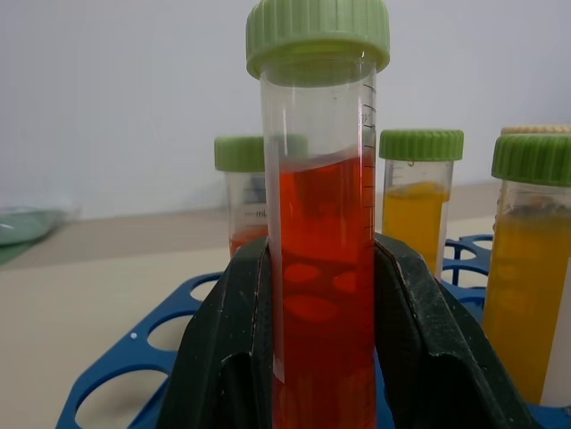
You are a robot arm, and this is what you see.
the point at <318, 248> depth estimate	0.080m
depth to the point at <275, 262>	0.087m
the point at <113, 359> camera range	0.117m
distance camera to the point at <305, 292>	0.082m
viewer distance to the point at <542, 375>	0.096m
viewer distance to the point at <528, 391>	0.099m
